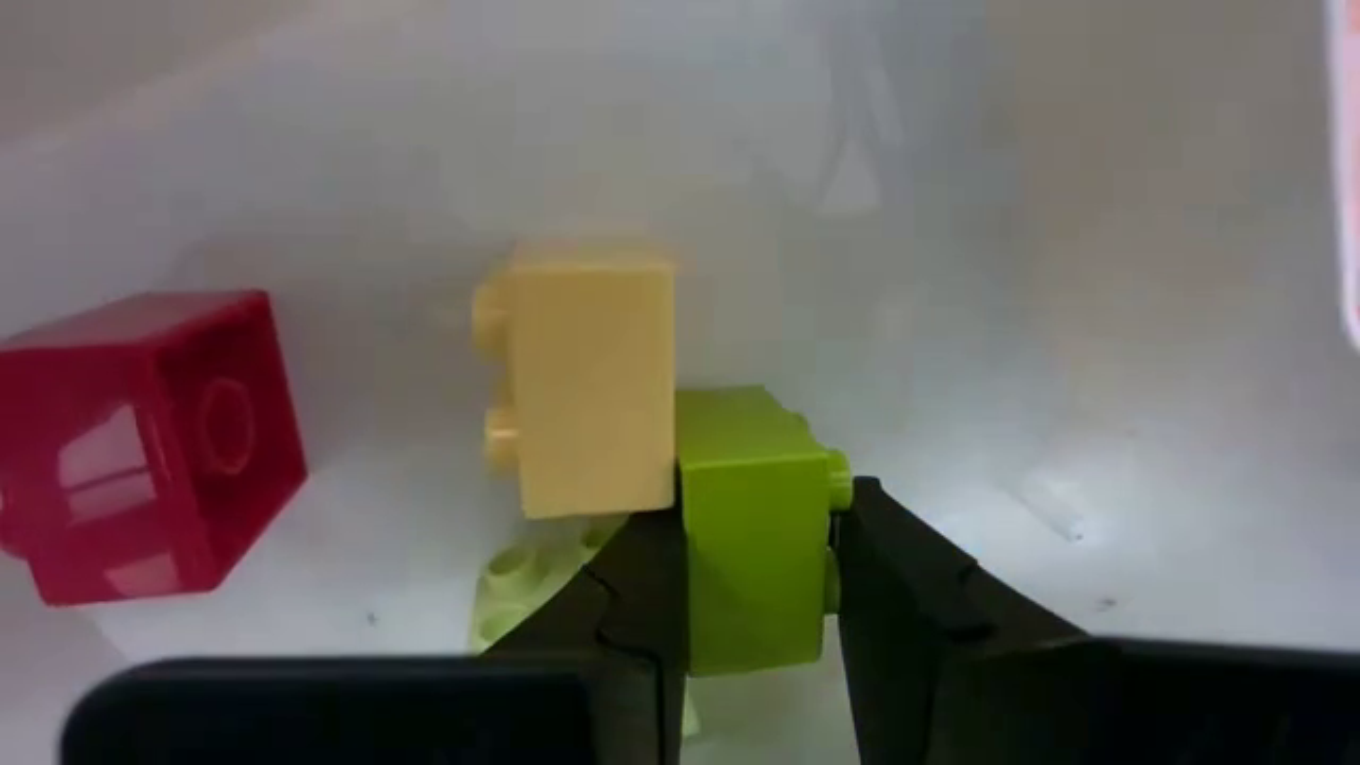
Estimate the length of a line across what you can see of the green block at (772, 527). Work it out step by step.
True span ≈ 2.0 cm
Endpoints: (686, 533), (830, 524)
Span in the image = √((830 - 686)² + (533 - 524)²) = 144 px
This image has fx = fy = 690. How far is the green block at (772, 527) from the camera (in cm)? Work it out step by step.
Distance = focal length × true span / span in the image = 690 × 2.0 / 144 = 9.6 cm
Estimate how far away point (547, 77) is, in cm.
10.1
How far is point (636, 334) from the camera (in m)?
0.084
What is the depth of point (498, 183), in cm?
10.5
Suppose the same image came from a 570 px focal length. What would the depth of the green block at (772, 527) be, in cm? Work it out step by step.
Distance = focal length × true span / span in the image = 570 × 2.0 / 144 = 7.9 cm
